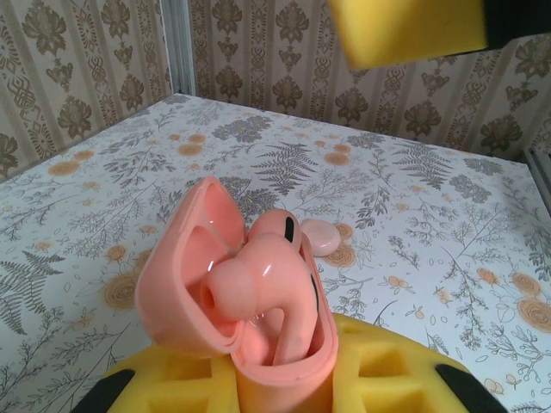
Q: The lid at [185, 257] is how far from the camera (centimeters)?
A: 6.4 centimeters.
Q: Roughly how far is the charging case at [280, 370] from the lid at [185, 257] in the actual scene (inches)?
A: 1.1 inches.
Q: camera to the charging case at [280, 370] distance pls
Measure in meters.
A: 0.065 meters.
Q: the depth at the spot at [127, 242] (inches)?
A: 14.6 inches.
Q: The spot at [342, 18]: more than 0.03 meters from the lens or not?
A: Yep.
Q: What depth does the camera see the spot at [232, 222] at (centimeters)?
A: 8.9 centimeters.
